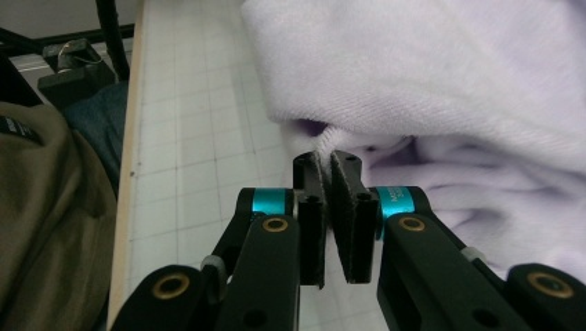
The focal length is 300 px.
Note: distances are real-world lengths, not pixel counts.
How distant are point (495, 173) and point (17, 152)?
0.334 metres

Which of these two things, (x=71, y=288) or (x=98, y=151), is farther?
(x=98, y=151)

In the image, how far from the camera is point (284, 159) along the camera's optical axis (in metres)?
0.173

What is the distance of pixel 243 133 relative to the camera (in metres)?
0.185

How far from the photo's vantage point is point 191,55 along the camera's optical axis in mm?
227

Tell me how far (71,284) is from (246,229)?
22.8 centimetres

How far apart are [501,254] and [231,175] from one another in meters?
0.133

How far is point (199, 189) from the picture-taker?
6.55 inches

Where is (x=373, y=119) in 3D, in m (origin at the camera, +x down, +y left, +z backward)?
(-0.017, -0.030, -0.111)

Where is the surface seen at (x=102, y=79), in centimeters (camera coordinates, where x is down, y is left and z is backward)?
(-30.0, 66.1, -104.0)

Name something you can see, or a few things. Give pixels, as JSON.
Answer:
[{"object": "garment", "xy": [448, 83]}]

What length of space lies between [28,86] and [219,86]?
340mm

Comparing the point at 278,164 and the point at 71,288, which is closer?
the point at 278,164

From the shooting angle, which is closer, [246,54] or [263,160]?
[263,160]

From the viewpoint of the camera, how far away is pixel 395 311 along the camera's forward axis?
67mm

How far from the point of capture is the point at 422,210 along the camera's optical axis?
8.0 centimetres

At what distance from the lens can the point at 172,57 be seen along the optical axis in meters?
0.228

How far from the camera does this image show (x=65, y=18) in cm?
125.3
